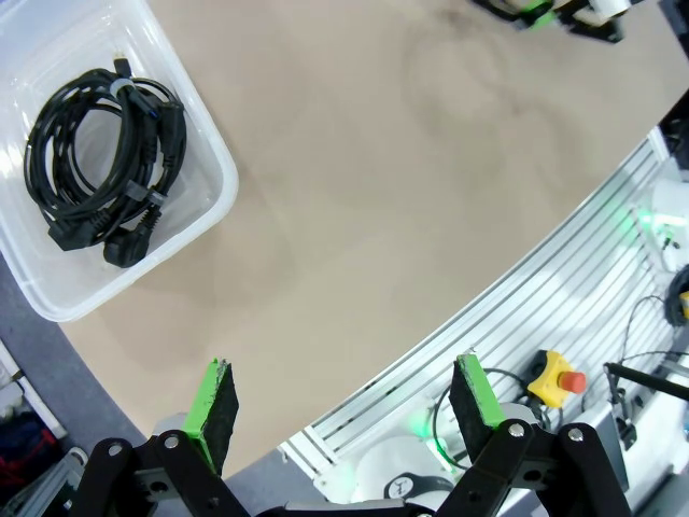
**Does the point at (248, 330) appear closer to the camera than the point at (62, 443) in this picture?**
yep

**What's the camera depth reading for the point at (81, 394) (metres)?**
I'd say 1.170 m.

**0.2 m — is the point at (435, 207) closer than that to the camera?**
nope

**Identify the one closer to the camera: the point at (650, 209) or the point at (646, 59).**
The point at (646, 59) sits closer.

